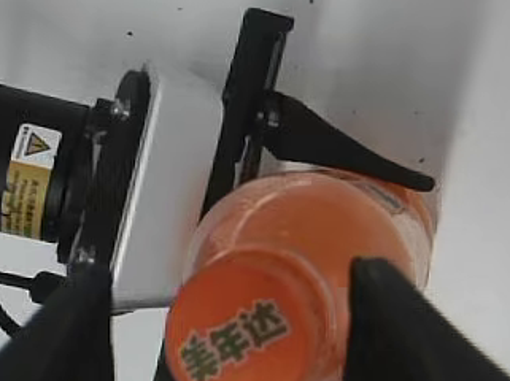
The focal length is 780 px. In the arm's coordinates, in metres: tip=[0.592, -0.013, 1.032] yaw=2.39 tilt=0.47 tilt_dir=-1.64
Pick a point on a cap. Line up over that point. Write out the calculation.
Cap: pixel (235, 353)
Going straight down, the gripper lands at: (263, 290)
Gap right in the picture ≈ -0.005 m
Gap up in the picture ≈ -0.011 m
Picture right, in the arm's axes = (cos(yaw), sin(yaw)) = (cos(2.39), sin(2.39)) = (-0.731, 0.683)
Picture up, in the arm's axes = (-sin(yaw), cos(yaw)) = (-0.683, -0.731)
Move = gap right × picture right + gap up × picture up = -0.005 × (-0.731, 0.683) + (-0.011) × (-0.683, -0.731) = (0.011, 0.005) m
Goal = tip + move = (0.592, -0.013) + (0.011, 0.005) = (0.603, -0.008) m
Length of the move = √(0.011² + 0.005²) = 0.012 m
Already lined up (within 0.02 m)? 0.012 < 0.02, so yes
